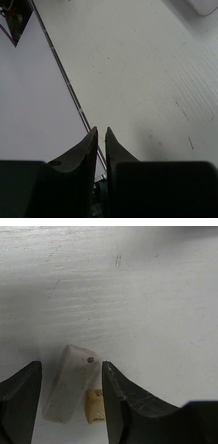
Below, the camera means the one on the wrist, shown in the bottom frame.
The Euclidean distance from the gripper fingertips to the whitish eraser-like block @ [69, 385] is 14 mm.
